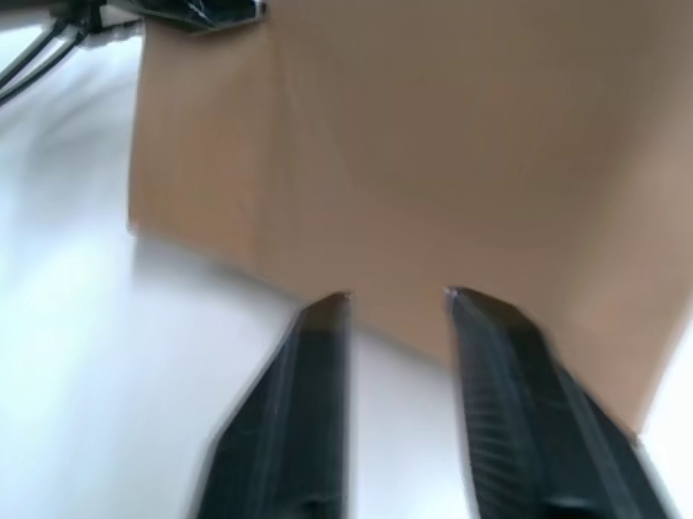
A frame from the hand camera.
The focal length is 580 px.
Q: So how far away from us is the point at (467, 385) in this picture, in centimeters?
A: Approx. 7.9 cm.
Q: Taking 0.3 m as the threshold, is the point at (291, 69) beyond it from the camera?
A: No.
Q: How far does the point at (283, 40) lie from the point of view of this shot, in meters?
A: Approx. 0.171 m.
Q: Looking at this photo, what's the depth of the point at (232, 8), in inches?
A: Approx. 6.8 in.
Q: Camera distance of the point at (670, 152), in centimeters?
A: Approx. 11.9 cm.
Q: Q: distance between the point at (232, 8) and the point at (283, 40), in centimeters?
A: Approx. 1.9 cm.
